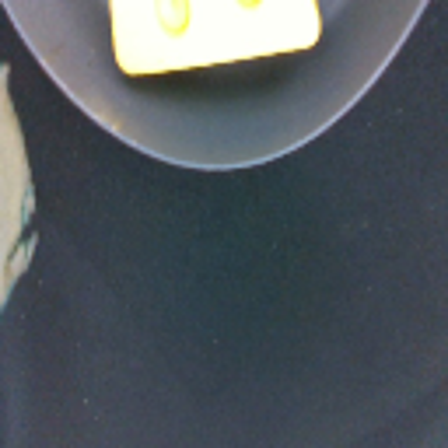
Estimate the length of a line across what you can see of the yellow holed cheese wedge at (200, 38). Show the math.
True size ≈ 5.2 cm
Edges: (113, 38), (320, 38)
Apparent size = 320 - 113 = 207 px
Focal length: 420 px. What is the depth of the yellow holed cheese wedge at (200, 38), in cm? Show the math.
Depth = focal length * true size / apparent size = 420 * 5.2 / 207 = 10.6 cm
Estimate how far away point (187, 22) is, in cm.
10.7
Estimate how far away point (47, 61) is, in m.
0.106
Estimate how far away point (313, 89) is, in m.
0.114
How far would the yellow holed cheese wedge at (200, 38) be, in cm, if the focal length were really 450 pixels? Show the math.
Depth = focal length * true size / apparent size = 450 * 5.2 / 207 = 11.3 cm
